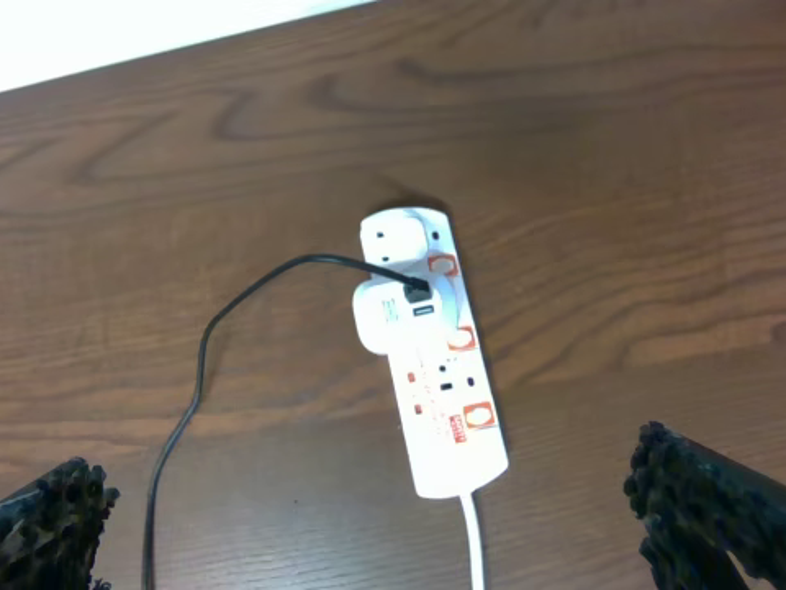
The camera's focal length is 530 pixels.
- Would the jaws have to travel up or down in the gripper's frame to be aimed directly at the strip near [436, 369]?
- Down.
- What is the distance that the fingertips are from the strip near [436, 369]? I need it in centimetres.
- About 28cm.
